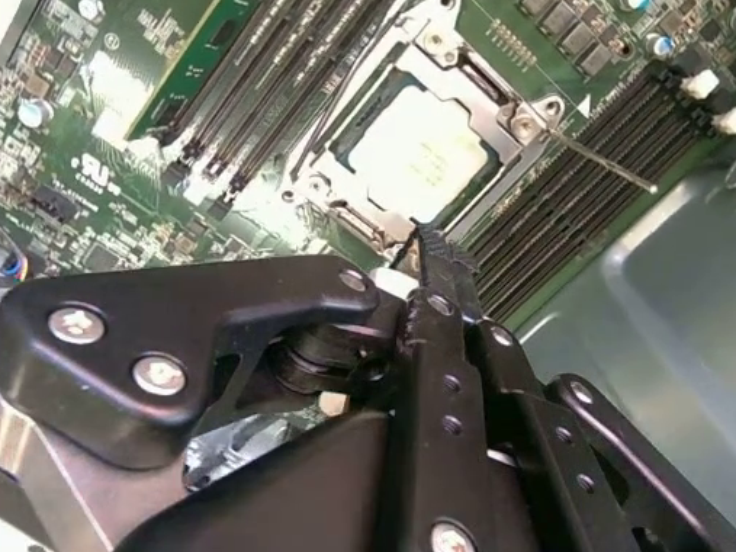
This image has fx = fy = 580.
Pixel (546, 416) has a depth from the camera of 9 centimetres.
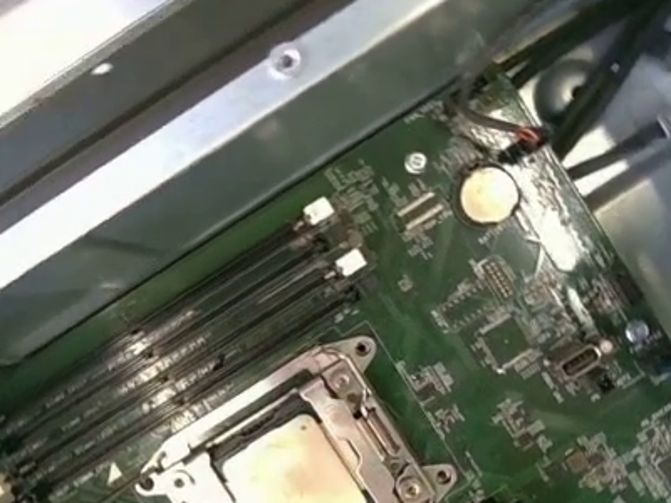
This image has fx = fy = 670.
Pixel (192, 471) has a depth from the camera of 23 centimetres.
